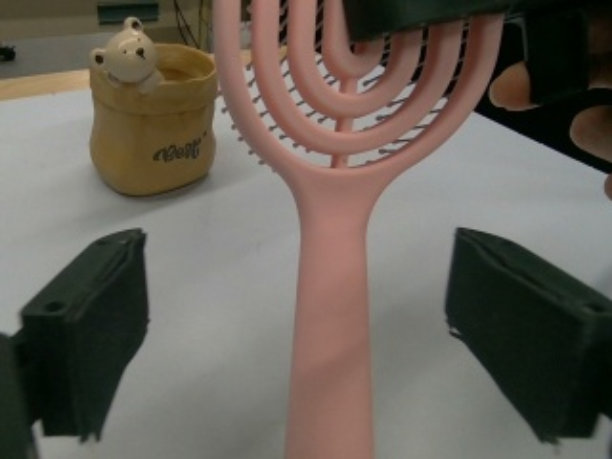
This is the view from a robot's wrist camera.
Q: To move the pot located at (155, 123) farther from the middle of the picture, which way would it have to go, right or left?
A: Left
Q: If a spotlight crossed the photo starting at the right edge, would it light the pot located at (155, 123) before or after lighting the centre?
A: After
